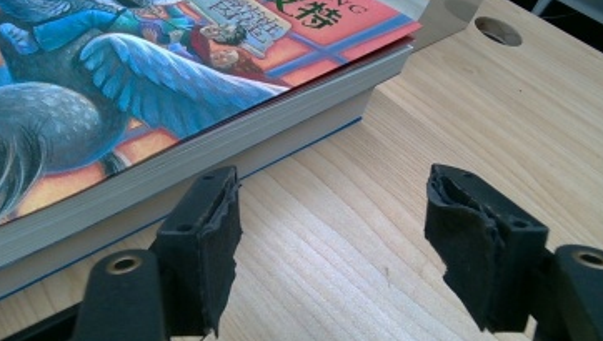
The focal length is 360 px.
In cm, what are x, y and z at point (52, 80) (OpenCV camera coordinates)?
(-9.3, -3.4, 13.4)

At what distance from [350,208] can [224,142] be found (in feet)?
0.26

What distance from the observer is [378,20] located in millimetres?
182

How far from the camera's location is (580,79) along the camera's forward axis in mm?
324

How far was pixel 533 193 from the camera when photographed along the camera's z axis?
0.22 m

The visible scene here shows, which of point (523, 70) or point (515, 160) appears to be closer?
point (515, 160)

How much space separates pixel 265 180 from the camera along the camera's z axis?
18.8 cm

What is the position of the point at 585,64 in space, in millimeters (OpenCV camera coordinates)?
(276, -104, 345)

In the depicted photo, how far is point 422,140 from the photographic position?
0.757 ft

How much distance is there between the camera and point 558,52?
349mm

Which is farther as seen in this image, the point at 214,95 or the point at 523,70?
the point at 523,70

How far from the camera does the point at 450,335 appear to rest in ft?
0.52

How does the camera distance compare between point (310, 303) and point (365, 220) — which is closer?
point (310, 303)

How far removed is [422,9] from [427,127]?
0.16 metres

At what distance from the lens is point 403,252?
0.586 ft

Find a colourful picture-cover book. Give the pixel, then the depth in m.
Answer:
(119, 72), 0.142 m

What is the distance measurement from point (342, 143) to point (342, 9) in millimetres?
74

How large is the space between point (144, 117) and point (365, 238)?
0.11 m
